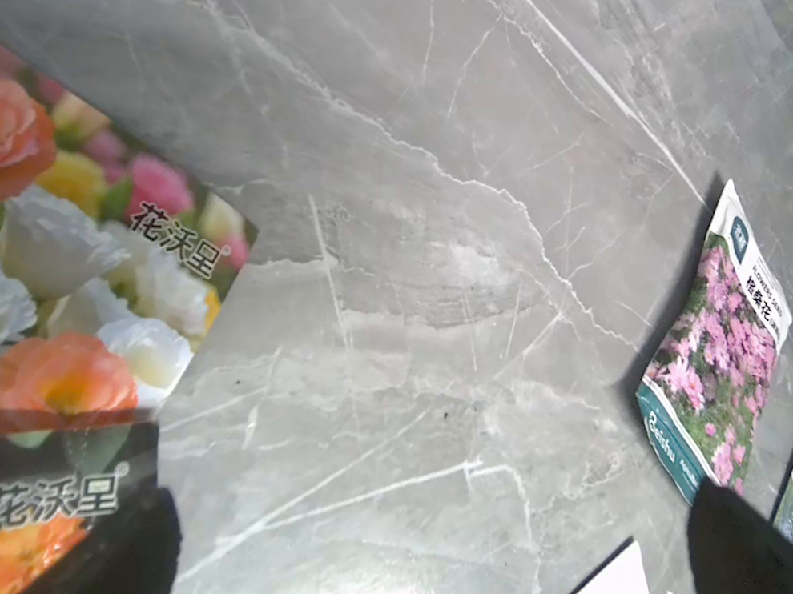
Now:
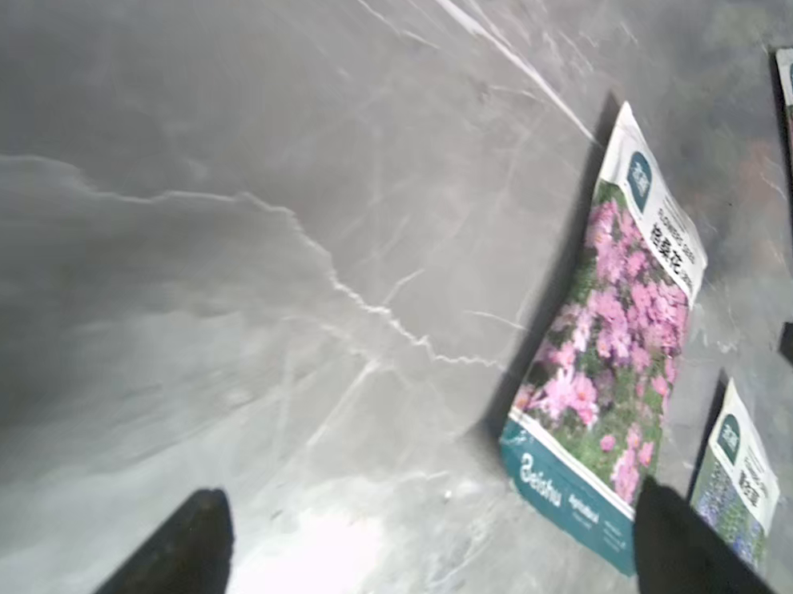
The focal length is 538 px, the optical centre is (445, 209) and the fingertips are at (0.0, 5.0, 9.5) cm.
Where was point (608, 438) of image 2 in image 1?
[710, 426]
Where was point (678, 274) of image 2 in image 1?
[767, 321]
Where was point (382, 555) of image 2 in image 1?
[557, 447]
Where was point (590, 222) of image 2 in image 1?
[702, 260]
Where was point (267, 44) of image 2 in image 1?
[520, 107]
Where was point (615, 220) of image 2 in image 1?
[721, 262]
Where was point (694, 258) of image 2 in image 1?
[781, 312]
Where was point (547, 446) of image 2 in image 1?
[667, 412]
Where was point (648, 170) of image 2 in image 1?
[745, 233]
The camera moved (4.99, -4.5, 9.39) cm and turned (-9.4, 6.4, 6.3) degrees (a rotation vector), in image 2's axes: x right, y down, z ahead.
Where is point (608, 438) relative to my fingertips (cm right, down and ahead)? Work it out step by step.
Match in image 1: (710, 426)
Lens distortion: small
Corrected for the turn = (710, 426) rotated by (9.4, -6.4, -6.3) degrees = (644, 298)
Disparity in y = 298 - 438 = -140 px
Pixels from centre = 298 - 209 = 89 px
Depth = (focal length × move down - pixels from centre × move ahead) / disparity = (538 × (-4.5) - 89 × 9.39) / (-140) = (-2421 - 835.71) / (-140) = -3256.71 / (-140) = 23.3 cm
Right of the camera ≈ 7.1 cm
Down from the camera ≈ 9.3 cm
Offset = (right, down, depth) - fingertips = (7.1, 9.3, 23.3) - (0.0, 5.0, 9.5) = (7.1, 4.3, 13.8) cm
If I closed now, would that point be between the fingertips? no
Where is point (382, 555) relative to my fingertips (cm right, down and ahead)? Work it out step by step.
Match in image 1: (557, 447)
Lens distortion: small
Corrected for the turn = (557, 447) rotated by (9.4, -6.4, -6.3) degrees = (510, 335)
Disparity in y = 335 - 555 = -220 px
Pixels from centre = 335 - 209 = 126 px
Depth = (focal length × move down - pixels from centre × move ahead) / disparity = (538 × (-4.5) - 126 × 9.39) / (-220) = (-2421 - 1183.14) / (-220) = -3604.14 / (-220) = 16.4 cm
Right of the camera ≈ -1.9 cm
Down from the camera ≈ 9.9 cm
Offset = (right, down, depth) - fingertips = (-1.9, 9.9, 16.4) - (0.0, 5.0, 9.5) = (-1.9, 4.9, 6.9) cm
If I closed now, would that point be between the fingertips? no
